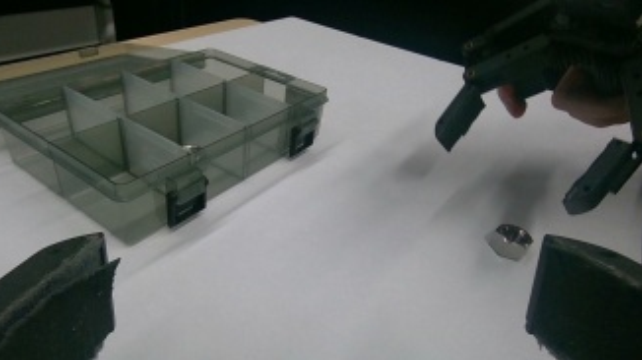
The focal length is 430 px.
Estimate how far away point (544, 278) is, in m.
0.087
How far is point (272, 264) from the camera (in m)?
0.239
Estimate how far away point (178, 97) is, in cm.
29.7
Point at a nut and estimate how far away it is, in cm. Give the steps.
Position in the image: (507, 242)
Edge pixels: (497, 228), (523, 254)
Apparent size = √((523 − 497)² + (254 − 228)²) = 37 px
Actual size ≈ 2.2 cm
Distance from the camera = focal length × actual size / apparent size = 430 × 2.2 / 37 = 25.6 cm
